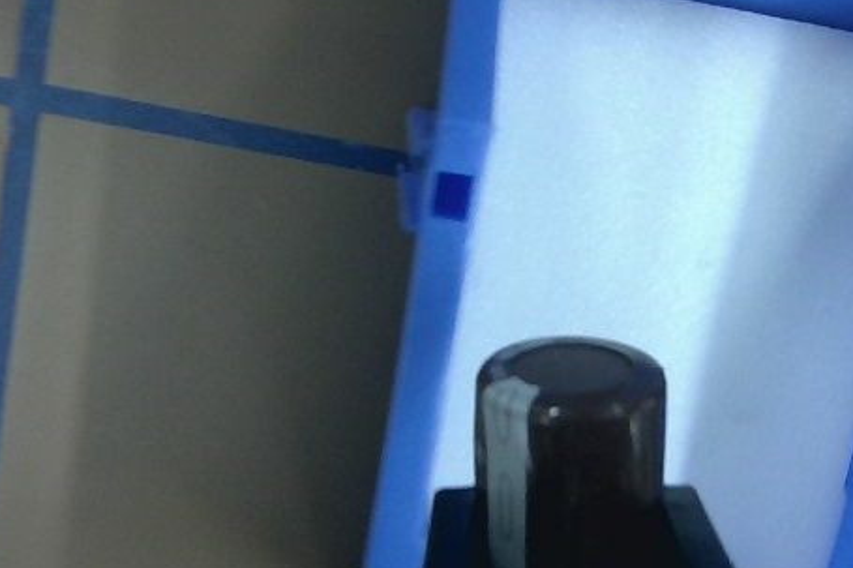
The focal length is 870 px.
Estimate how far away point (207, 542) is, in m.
0.34
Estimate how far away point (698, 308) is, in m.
0.34
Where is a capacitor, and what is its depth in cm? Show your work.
Location: (572, 407)
Edge pixels: (480, 503), (660, 503)
Apparent span = 660 - 480 = 180 px
Real span: about 2.9 cm
Distance = focal length * real span / apparent span = 870 * 2.9 / 180 = 14.0 cm
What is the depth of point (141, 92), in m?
0.30
